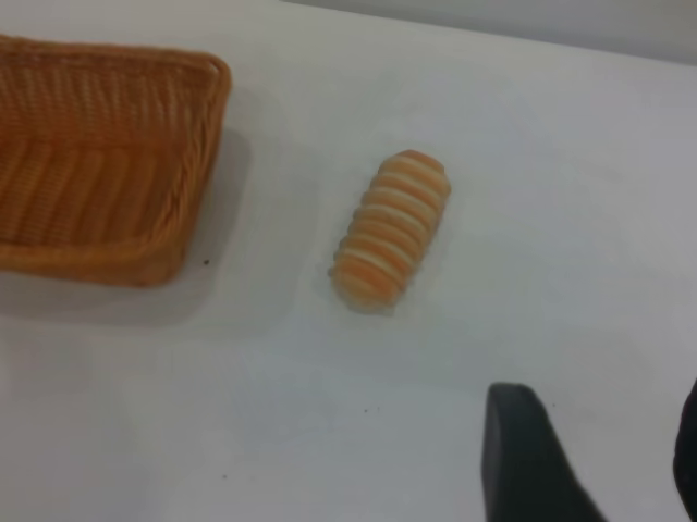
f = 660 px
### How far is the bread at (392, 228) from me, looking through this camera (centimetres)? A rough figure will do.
50

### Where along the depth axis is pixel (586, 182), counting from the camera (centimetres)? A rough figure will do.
57

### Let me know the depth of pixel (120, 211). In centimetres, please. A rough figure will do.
55

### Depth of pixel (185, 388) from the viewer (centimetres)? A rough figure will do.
48

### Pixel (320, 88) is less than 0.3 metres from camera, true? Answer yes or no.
No

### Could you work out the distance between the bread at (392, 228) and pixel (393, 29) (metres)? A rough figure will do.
0.28

